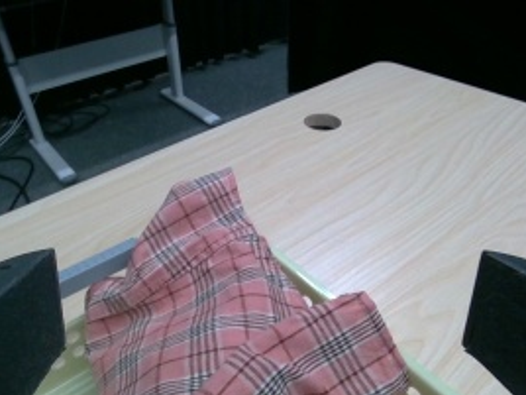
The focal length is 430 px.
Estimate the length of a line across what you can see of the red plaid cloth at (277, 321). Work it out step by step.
Actual size ≈ 17.3 cm
Endpoints: (86, 317), (383, 324)
Size in pixels = √((383 − 86)² + (324 − 317)²) = 297 px
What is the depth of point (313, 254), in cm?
38.8
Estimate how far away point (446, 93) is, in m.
0.625
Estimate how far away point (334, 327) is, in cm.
21.2
